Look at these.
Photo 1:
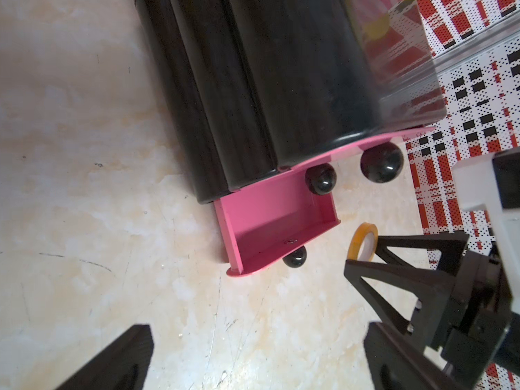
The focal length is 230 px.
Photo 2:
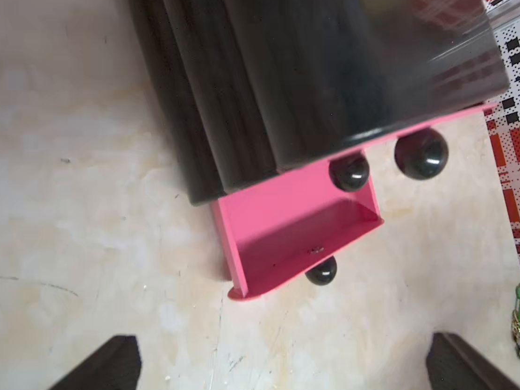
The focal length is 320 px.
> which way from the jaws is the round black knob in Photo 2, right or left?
Right
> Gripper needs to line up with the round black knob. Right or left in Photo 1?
Right
